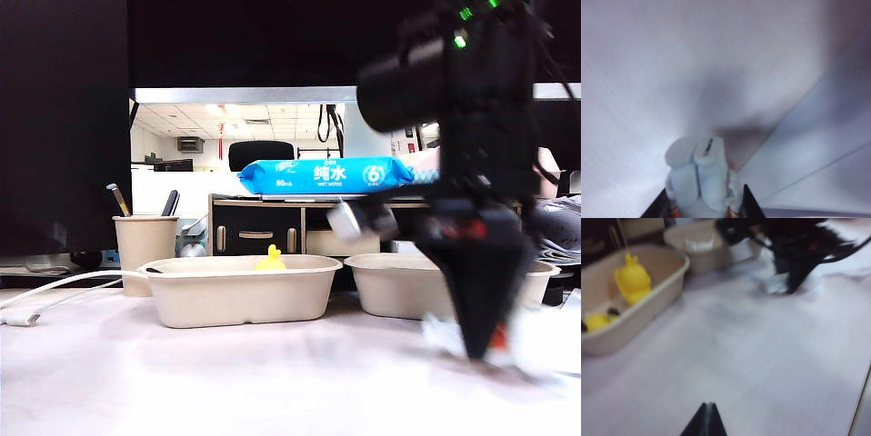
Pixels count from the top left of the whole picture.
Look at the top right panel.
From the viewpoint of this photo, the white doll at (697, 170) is 8.3 centimeters away.
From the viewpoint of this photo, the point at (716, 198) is 8.3 centimeters away.
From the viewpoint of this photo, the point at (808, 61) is 8.2 centimeters away.
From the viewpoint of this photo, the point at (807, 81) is 8.5 centimeters away.
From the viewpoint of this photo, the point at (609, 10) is 7.5 centimeters away.
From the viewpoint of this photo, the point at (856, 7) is 7.2 centimeters away.
